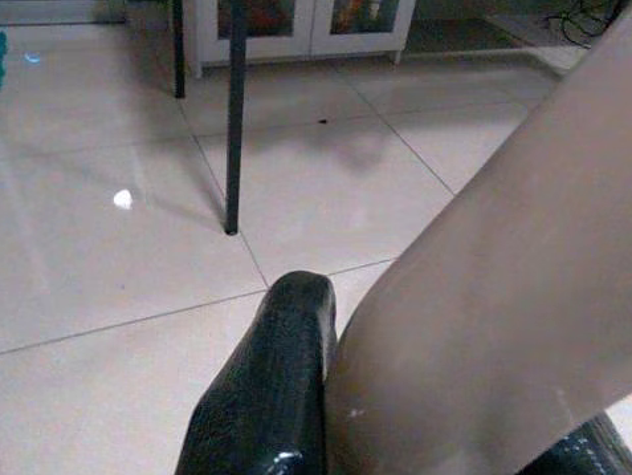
The camera is separated from the surface at (239, 227) by 106.5 cm.
Depth-wise, of the surface at (151, 197) and the surface at (5, 275), the nearer is the surface at (5, 275).
Between the surface at (239, 227) and the surface at (285, 255), the distance is 11.6 cm.
